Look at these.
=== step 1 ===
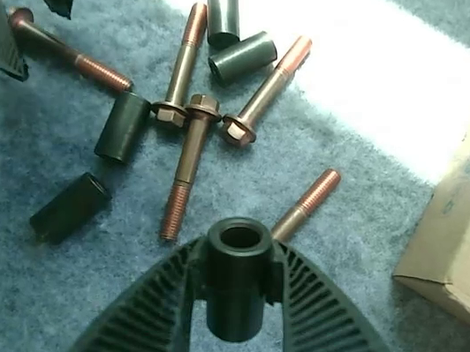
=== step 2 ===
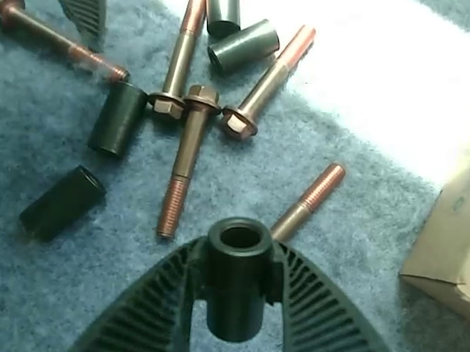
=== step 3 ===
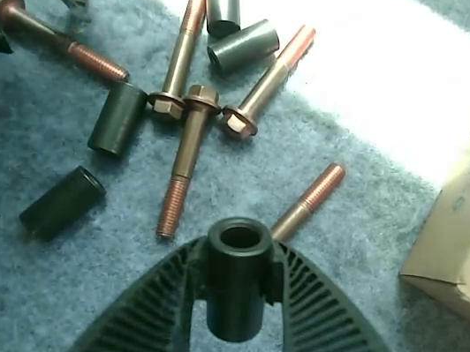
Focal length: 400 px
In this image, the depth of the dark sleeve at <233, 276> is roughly 11.3 centimeters.
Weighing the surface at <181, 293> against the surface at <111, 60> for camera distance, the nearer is the surface at <181, 293>.
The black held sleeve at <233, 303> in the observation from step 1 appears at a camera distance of 11.6 centimeters.
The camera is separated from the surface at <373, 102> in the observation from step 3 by 20.7 centimeters.
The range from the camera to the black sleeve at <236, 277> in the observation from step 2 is 11.2 centimeters.
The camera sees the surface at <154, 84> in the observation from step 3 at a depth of 20.7 centimeters.
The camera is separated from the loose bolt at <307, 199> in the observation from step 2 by 19.0 centimeters.
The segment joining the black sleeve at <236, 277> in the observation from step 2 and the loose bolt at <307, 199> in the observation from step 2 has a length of 8.6 centimeters.
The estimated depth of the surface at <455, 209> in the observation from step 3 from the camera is 17.1 centimeters.
